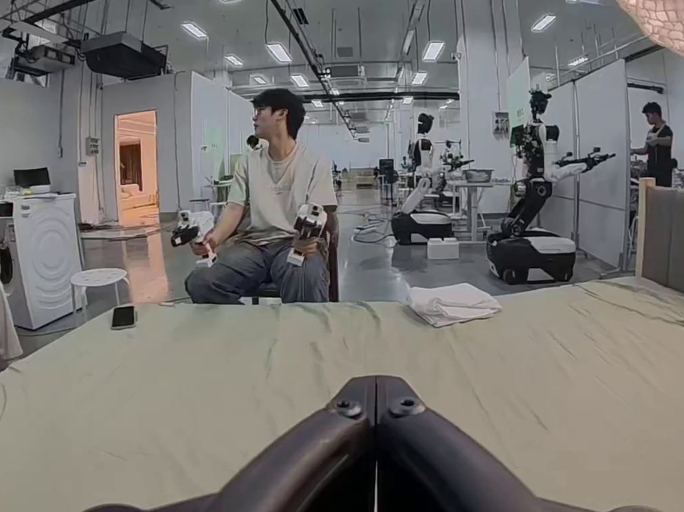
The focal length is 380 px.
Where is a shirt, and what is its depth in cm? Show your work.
Location: (267, 186)
Opposite edges: (228, 201), (332, 181)
Size in the image = sqrt((332 - 228)^2 + (201 - 181)^2) = 106 px
True size ≈ 45.3 cm
Distance from the camera = focal length * true size / size in the image = 380 * 45.3 / 106 = 162.4 cm
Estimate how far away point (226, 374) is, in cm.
75.3
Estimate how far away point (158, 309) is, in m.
1.146
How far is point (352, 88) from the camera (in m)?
8.119
